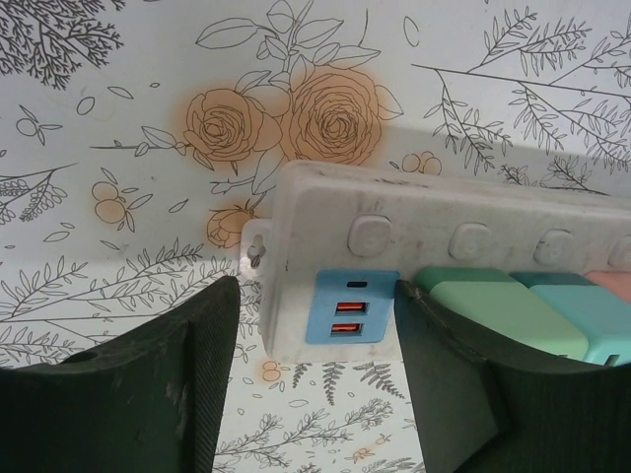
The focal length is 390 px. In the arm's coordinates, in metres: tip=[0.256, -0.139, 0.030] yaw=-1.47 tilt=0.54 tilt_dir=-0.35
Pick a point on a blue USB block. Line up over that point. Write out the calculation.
Blue USB block: pixel (351, 305)
Spot straight below the gripper: (315, 285)
Gap right in the picture ≈ 0.013 m
Gap up in the picture ≈ -0.007 m
Picture right, in the arm's axes = (cos(yaw), sin(yaw)) = (cos(-1.47), sin(-1.47)) = (0.101, -0.995)
Picture up, in the arm's axes = (-sin(yaw), cos(yaw)) = (0.995, 0.101)
Move = gap right · picture right + gap up · picture up = 0.013 · (0.101, -0.995) + (-0.007) · (0.995, 0.101) = (-0.006, -0.014) m
Goal = tip + move = (0.256, -0.139) + (-0.006, -0.014) = (0.250, -0.153) m
Distance to move = √((-0.006)² + (-0.014)²) = 0.015 m
Lined up before moving (within 0.02 m)? 0.015 < 0.02, so yes
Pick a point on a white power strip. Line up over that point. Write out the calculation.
White power strip: pixel (342, 217)
Spot straight below the gripper: (315, 285)
Gap right in the picture ≈ 0.008 m
Gap up in the picture ≈ 0.030 m
Picture right, in the arm's axes = (cos(yaw), sin(yaw)) = (cos(-1.47), sin(-1.47)) = (0.101, -0.995)
Picture up, in the arm's axes = (-sin(yaw), cos(yaw)) = (0.995, 0.101)
Move = gap right · picture right + gap up · picture up = 0.008 · (0.101, -0.995) + 0.030 · (0.995, 0.101) = (0.031, -0.005) m
Goal = tip + move = (0.256, -0.139) + (0.031, -0.005) = (0.287, -0.144) m
Distance to move = √(0.031² + (-0.005)²) = 0.031 m
Lined up before moving (within 0.02 m)? 0.031 ≥ 0.02, so no
